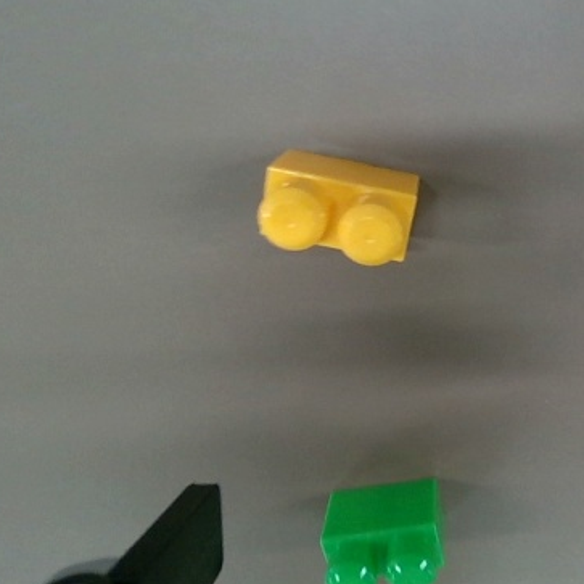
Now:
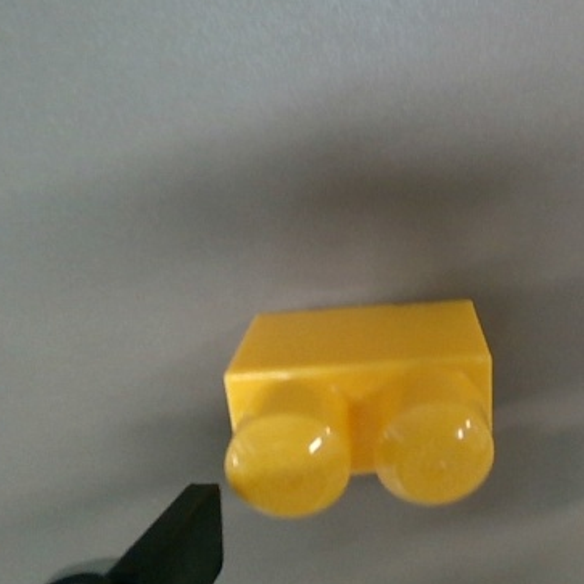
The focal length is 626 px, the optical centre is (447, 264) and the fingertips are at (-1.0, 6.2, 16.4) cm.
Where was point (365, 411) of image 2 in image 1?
[340, 207]
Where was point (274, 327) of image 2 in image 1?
[298, 156]
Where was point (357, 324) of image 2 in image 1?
[347, 166]
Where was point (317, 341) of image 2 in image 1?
[321, 167]
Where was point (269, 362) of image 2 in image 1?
[292, 168]
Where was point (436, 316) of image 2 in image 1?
[395, 176]
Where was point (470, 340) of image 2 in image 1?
[411, 189]
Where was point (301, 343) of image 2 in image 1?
[312, 165]
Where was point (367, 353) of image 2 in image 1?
[349, 178]
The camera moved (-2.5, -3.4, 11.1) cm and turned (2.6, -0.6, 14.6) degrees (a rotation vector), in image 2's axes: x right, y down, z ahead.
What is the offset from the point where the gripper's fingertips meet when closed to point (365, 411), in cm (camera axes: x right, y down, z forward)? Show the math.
Match in image 1: (340, 207)
Lens distortion: small
Corrected for the turn = (340, 207) rotated by (-2.6, 0.6, -14.6) degrees = (340, 263)
Shift in y = 263 - 411 = -148 px
Pixels from centre = 263 - 264 = -1 px
Depth = (focal length × move down - pixels from centre × move ahead) / shift = (626 × (-3.4) - (-1) × 11.1) / (-148) = (-2128.4 - (-11.1)) / (-148) = -2117.3 / (-148) = 14.3 cm
Right of the camera = (x - centre x) × depth / focal length = (365 - 447) × 14.3 / 626 = -1.9 cm
Down from the camera = (y - centre y) × depth / focal length = (411 - 264) × 14.3 / 626 = 3.4 cm
From the fingertips = (right, down, depth) - fingertips = (-1.9, 3.4, 14.3) - (-1.0, 6.2, 16.4) = (-0.9, -2.8, -2.1) cm
Is that point where the fingertips would close? no
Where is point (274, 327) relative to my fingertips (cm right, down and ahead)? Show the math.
Match in image 1: (298, 156)
Lens distortion: small
Corrected for the turn = (298, 156) rotated by (-2.6, 0.6, -14.6) degrees = (287, 225)
Shift in y = 225 - 327 = -102 px
Pixels from centre = 225 - 264 = -39 px
Depth = (focal length × move down - pixels from centre × move ahead) / shift = (626 × (-3.4) - (-39) × 11.1) / (-102) = (-2128.4 - (-432.9)) / (-102) = -1695.5 / (-102) = 16.6 cm
Right of the camera = (x - centre x) × depth / focal length = (274 - 447) × 16.6 / 626 = -4.6 cm
Down from the camera = (y - centre y) × depth / focal length = (327 - 264) × 16.6 / 626 = 1.7 cm
From the fingertips = (right, down, depth) - fingertips = (-4.6, 1.7, 16.6) - (-1.0, 6.2, 16.4) = (-3.6, -4.5, 0.2) cm
Is that point where the fingertips would close? no
